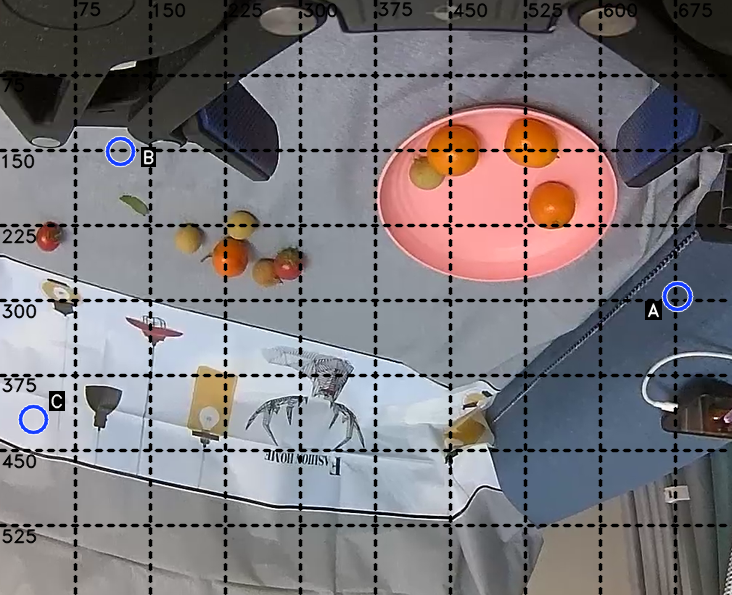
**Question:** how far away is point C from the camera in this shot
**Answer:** Around 70.6cm.

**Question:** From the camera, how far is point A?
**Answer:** Around 42.7cm.

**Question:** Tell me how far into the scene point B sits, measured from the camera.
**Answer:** Around 45.1cm.

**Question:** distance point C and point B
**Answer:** Around 49.4cm.

